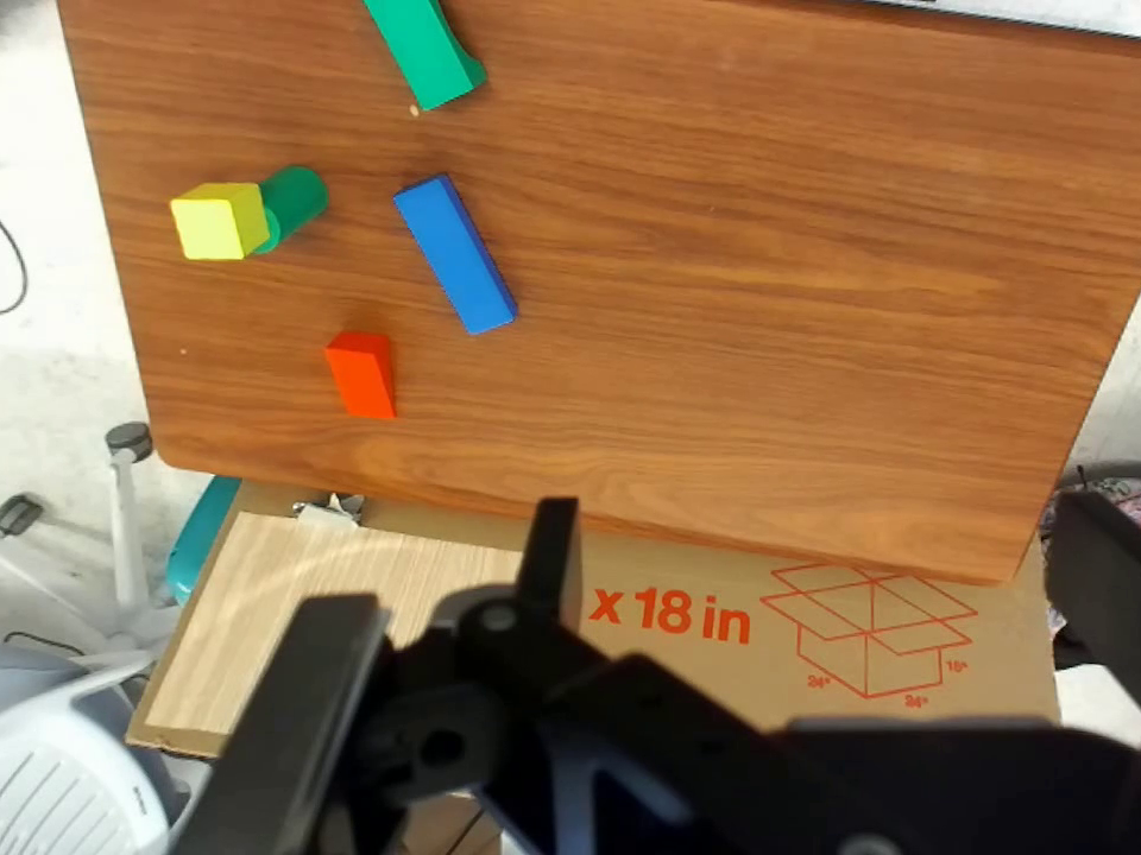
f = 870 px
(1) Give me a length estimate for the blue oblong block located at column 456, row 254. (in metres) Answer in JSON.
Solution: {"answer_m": 0.09}
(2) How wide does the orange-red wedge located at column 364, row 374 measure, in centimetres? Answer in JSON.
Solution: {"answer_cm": 4}
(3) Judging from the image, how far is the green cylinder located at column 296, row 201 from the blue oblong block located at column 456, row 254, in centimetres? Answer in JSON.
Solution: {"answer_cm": 9}
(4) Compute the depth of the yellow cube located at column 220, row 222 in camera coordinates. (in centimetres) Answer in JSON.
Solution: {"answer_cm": 42}
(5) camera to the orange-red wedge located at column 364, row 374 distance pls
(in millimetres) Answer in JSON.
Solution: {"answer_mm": 542}
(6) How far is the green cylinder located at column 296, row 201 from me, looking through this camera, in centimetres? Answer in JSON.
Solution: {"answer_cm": 47}
